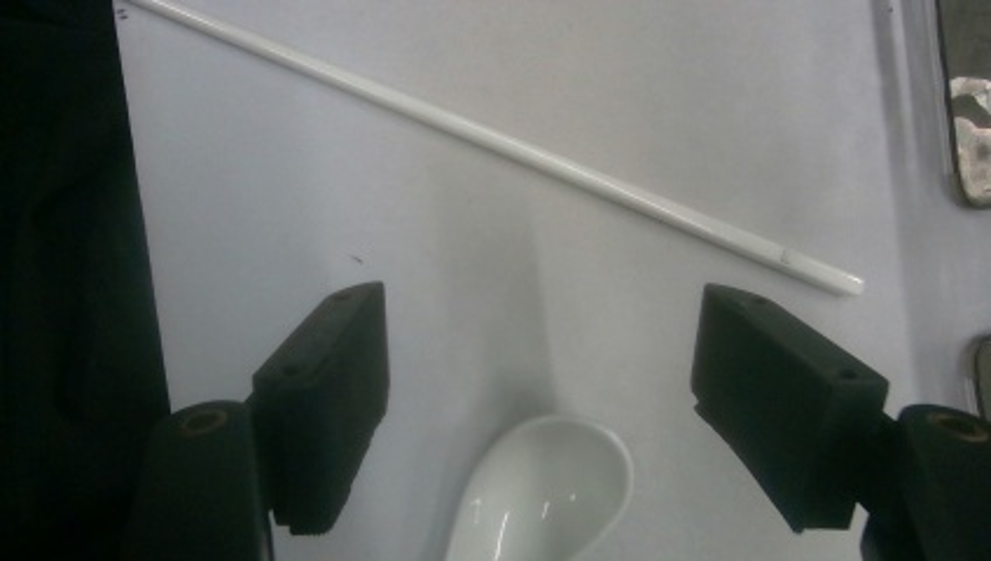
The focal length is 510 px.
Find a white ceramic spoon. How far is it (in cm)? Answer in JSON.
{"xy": [548, 489], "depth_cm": 15.5}
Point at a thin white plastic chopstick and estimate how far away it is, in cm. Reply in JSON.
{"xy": [751, 246], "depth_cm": 17.1}
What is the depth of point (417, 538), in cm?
15.3
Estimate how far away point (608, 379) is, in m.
0.16
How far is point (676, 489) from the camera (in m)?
0.17
